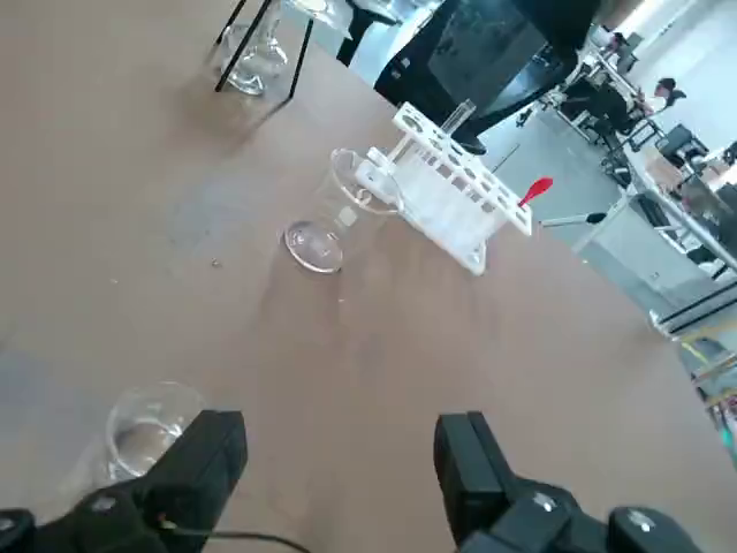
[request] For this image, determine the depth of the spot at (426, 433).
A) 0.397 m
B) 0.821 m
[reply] A) 0.397 m
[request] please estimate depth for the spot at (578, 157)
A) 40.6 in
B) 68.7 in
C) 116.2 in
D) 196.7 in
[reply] D) 196.7 in
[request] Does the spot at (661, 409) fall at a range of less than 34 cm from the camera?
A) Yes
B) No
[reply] B) No
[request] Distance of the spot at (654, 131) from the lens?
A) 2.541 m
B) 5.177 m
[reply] B) 5.177 m
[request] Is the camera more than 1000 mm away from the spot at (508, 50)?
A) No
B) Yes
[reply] B) Yes
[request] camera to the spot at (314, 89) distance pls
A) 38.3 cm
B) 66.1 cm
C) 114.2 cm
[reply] B) 66.1 cm
